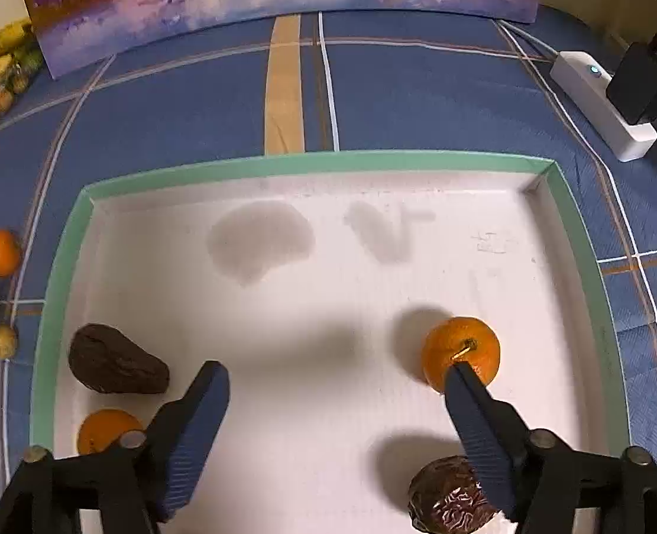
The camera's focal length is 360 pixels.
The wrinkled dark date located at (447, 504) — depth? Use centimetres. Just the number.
10.8

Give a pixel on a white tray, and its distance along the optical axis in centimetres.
(583, 246), 16.0 cm

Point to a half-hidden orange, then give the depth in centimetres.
(102, 430), 12.5 cm

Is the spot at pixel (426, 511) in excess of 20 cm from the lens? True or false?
false

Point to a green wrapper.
not in the image

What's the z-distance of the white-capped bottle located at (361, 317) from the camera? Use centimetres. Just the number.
no white-capped bottle in view

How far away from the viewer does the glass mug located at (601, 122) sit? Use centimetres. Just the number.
not in this picture

